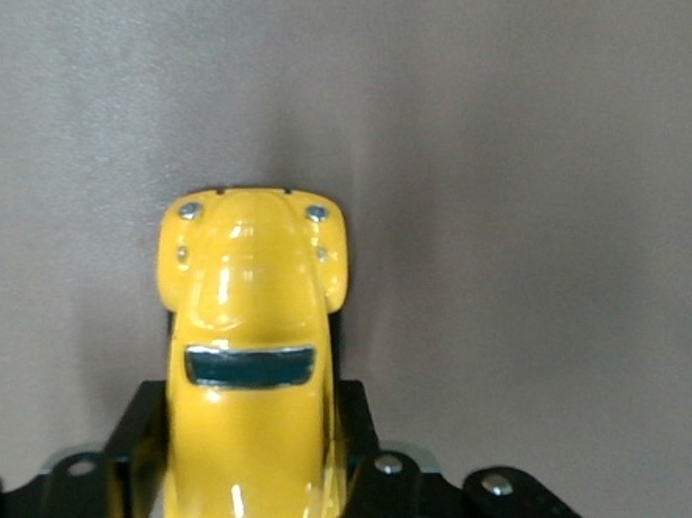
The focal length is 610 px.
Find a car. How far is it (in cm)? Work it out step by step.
Location: (250, 259)
Edge pixels: (169, 369), (333, 369)
Size in the image = 333 − 169 = 164 px
Physical size ≈ 3.8 cm
Depth = focal length × physical size ÷ size in the image = 610 × 3.8 ÷ 164 = 14.1 cm
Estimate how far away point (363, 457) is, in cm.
12.0
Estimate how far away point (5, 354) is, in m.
0.163
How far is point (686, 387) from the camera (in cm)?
16.8
